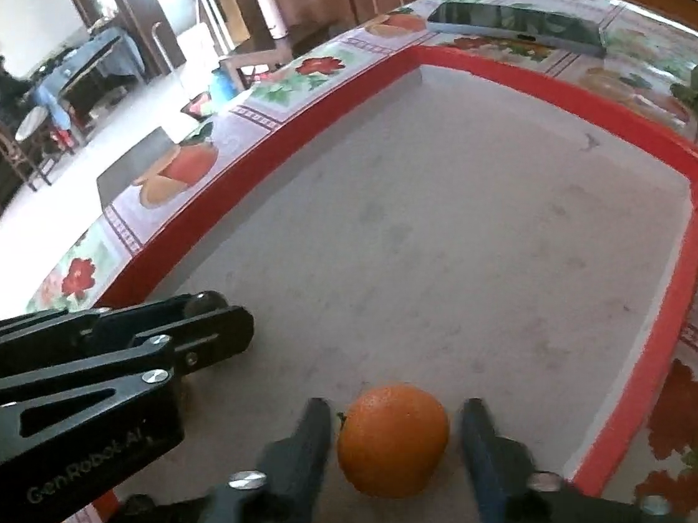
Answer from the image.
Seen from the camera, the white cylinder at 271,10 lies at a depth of 95.8 centimetres.
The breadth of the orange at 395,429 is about 2.8 centimetres.
